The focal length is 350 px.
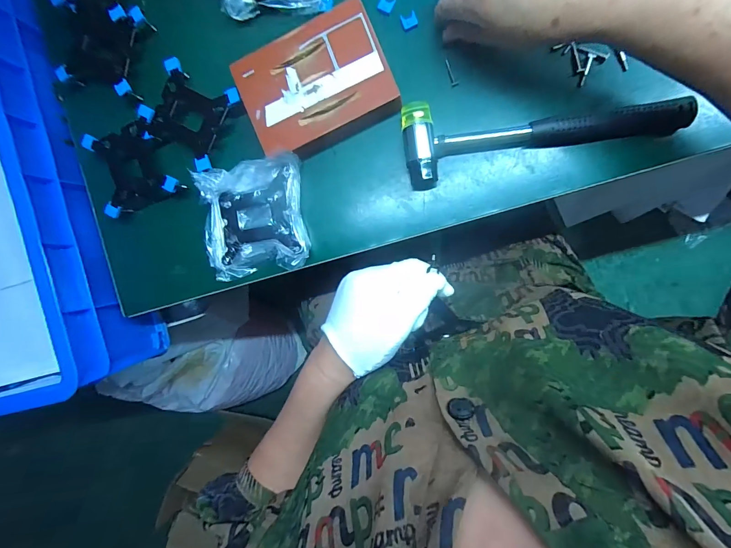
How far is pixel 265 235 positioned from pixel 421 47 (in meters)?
0.240

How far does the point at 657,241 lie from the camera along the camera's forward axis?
0.997 metres

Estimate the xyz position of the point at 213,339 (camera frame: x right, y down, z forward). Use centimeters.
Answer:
(-36.2, 15.7, 82.9)

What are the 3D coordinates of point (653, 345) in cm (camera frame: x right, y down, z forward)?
(15.9, 3.9, 19.1)

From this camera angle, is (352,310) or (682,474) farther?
(352,310)

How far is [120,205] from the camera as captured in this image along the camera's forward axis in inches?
15.11

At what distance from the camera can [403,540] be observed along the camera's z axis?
174 mm

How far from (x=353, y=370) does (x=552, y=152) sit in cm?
27.2

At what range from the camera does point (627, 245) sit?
1.028 meters

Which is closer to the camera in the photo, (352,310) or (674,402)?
(674,402)

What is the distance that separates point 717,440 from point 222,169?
0.410m

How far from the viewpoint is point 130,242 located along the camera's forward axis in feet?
1.332

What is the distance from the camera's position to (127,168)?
1.207 ft

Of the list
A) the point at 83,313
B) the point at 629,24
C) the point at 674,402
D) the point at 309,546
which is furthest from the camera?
the point at 83,313

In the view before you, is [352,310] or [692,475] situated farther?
[352,310]

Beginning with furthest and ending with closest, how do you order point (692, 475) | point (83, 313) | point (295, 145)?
point (83, 313) → point (295, 145) → point (692, 475)

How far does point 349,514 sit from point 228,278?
25.0 cm

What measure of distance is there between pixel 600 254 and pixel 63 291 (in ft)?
4.072

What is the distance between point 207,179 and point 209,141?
0.136 ft

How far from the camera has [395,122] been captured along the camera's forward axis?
333 millimetres

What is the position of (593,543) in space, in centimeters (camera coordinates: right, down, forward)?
(8.9, 10.5, 13.5)

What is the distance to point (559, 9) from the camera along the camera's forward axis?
0.236 meters

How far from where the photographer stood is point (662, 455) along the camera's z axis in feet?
0.521
